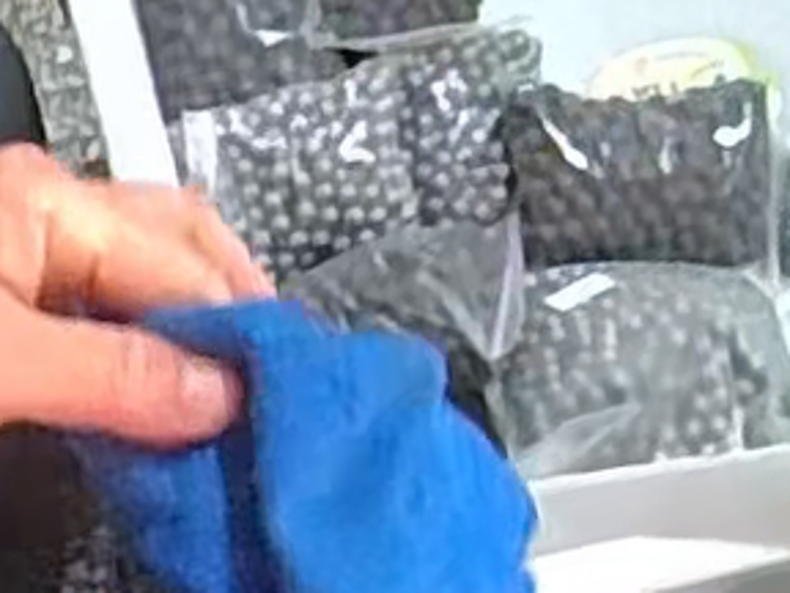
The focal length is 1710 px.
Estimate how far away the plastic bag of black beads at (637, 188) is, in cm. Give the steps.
Edges: (508, 173), (775, 173)
Actual span: about 9.3 cm
Span in pixels = 775 - 508 = 267 px
Depth = focal length * actual span / span in pixels = 1710 * 9.3 / 267 = 59.6 cm
